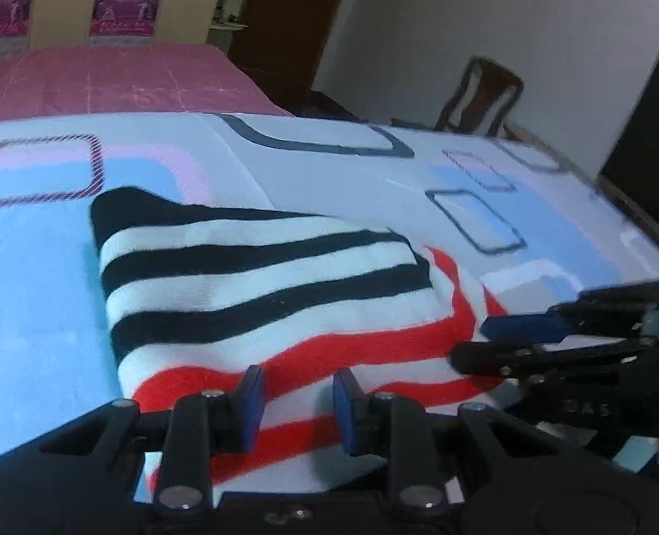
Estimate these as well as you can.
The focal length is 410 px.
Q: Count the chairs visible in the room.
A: One
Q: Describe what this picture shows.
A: Black gripper jaws are in front of a striped black, white and red cloth item lying on a patterned, light-coloured surface, with a pink-covered surface and a wooden chair in the background.
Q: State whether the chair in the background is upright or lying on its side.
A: Upright
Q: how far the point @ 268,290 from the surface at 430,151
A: 42.6 cm
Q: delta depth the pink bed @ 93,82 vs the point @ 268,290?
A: 75.9 cm
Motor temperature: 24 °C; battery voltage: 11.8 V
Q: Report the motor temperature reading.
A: 24 °C
